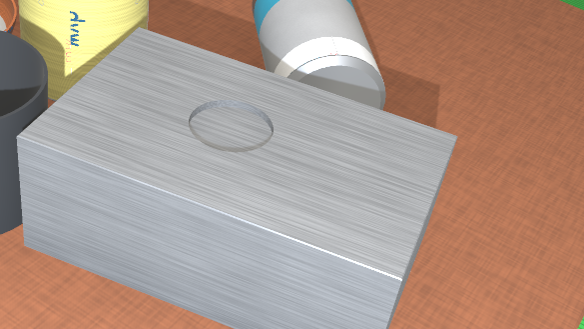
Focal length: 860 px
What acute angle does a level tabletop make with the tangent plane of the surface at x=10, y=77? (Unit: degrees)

Around 88°.

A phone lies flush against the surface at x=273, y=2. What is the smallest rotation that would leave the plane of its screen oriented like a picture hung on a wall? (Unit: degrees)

Around 37°.

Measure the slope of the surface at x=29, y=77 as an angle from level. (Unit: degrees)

Around 88°.

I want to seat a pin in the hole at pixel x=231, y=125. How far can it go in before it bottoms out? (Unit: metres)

Around 0.004 m.

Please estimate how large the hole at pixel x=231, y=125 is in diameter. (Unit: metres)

Around 0.041 m.

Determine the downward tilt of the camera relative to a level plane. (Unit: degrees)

Around 39°.

